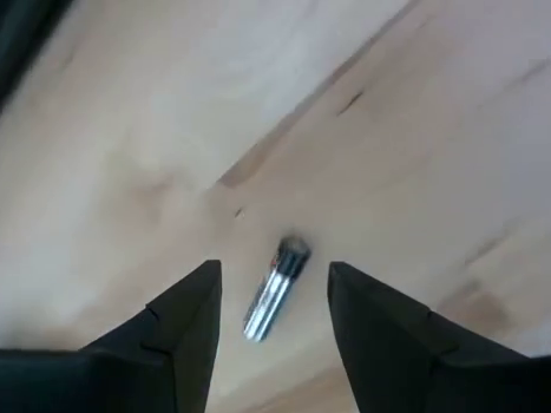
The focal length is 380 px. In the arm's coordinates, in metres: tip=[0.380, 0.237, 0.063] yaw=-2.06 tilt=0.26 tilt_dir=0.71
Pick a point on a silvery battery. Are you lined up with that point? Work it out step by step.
Silvery battery: pixel (276, 289)
Going straight down, the gripper lands at: (298, 228)
Gap right in the image ≈ -0.009 m
Gap up in the image ≈ -0.030 m
Image right, in the arm's axes = (cos(yaw), sin(yaw)) = (cos(-2.06), sin(-2.06)) = (-0.470, -0.883)
Image up, in the arm's axes = (-sin(yaw), cos(yaw)) = (0.883, -0.470)
Move = gap right · image right + gap up · image up = -0.009 · (-0.470, -0.883) + (-0.030) · (0.883, -0.470) = (-0.022, 0.022) m
Goal = tip + move = (0.380, 0.237) + (-0.022, 0.022) = (0.358, 0.259) m
Length of the move = √((-0.022)² + 0.022²) = 0.031 m
Lined up (within 0.02 m)? 0.031 ≥ 0.02, so no
